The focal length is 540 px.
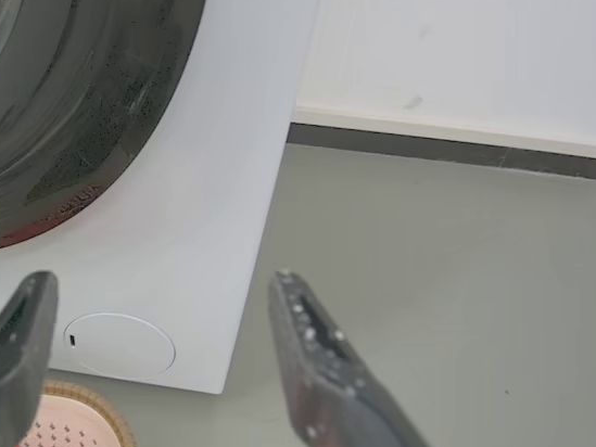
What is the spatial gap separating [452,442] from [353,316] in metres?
0.192

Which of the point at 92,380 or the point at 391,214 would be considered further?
the point at 391,214

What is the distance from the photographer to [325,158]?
1.065m

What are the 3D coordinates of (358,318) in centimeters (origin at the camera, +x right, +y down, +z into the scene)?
(7.7, 12.7, 75.2)

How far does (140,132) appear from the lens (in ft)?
0.983

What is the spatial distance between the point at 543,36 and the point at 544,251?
0.344 m

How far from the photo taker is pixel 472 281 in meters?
0.860

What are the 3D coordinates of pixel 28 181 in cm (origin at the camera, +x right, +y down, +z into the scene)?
(-17.4, -2.9, 32.4)

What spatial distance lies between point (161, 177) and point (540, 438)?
53.7 centimetres

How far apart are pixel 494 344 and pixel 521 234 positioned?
0.892 feet

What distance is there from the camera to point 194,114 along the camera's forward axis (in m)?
0.352

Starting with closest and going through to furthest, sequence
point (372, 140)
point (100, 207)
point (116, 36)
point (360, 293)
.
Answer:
point (116, 36)
point (100, 207)
point (360, 293)
point (372, 140)

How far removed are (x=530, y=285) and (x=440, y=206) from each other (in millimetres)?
199

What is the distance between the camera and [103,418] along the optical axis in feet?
1.277

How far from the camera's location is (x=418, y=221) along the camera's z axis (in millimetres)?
957

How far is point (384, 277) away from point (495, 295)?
154 millimetres

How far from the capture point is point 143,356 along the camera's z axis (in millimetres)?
526

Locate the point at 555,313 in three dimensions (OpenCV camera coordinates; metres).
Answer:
(0.346, 0.126, 0.841)

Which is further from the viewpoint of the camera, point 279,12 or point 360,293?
point 360,293

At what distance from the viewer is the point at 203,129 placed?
361 mm

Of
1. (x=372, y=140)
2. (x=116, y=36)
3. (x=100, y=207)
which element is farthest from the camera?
(x=372, y=140)

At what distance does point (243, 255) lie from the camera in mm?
438
